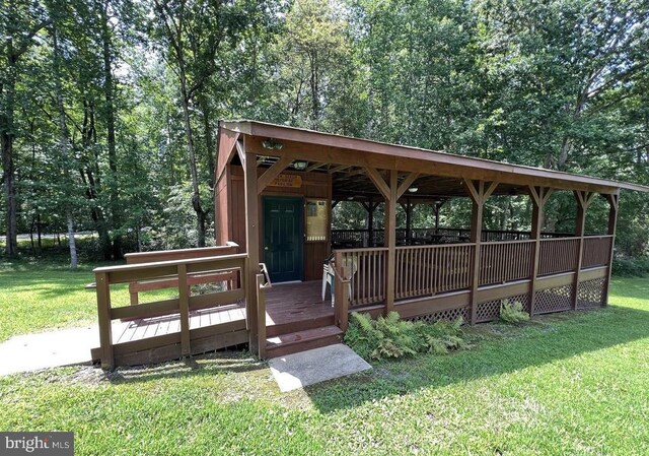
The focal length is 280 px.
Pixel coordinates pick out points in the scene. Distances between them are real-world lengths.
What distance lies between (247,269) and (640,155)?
1928 cm

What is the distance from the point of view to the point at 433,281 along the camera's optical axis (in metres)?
5.39

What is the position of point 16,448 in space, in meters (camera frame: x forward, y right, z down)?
(2.27, -2.48, 1.78)

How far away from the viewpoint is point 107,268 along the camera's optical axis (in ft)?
10.5

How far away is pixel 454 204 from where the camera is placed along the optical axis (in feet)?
52.5

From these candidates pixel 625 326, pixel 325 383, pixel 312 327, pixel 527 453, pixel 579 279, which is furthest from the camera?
pixel 579 279

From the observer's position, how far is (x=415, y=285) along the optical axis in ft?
17.0

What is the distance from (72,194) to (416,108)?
616 inches

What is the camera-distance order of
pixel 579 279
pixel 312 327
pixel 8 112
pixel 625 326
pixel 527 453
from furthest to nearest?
pixel 8 112, pixel 579 279, pixel 625 326, pixel 312 327, pixel 527 453

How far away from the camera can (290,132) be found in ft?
11.3

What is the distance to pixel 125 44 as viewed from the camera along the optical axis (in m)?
13.2

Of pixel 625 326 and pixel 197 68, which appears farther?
pixel 197 68

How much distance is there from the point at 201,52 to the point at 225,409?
44.2ft

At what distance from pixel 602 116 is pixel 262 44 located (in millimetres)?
14887

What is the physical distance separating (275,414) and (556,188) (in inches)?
306

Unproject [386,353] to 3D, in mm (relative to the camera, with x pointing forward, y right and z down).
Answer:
(3914, 868, 1750)

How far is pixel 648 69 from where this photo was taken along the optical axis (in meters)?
11.9

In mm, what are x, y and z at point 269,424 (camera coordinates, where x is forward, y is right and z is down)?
(2596, -510, 1807)

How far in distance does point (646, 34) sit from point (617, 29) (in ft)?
3.53

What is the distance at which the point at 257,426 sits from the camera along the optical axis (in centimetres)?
256

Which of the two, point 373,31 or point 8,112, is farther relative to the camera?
point 373,31

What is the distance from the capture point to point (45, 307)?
18.0ft

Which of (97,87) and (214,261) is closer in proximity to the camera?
(214,261)
